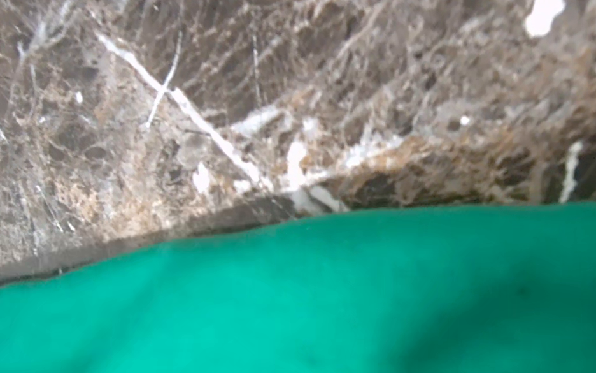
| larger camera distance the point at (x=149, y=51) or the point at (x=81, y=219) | The point at (x=81, y=219) |
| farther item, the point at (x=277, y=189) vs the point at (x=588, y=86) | The point at (x=277, y=189) |
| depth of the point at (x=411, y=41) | 10 centimeters |
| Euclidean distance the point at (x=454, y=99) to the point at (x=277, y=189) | 6 centimeters |
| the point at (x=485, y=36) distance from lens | 8 centimeters |
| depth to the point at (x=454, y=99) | 9 centimeters |
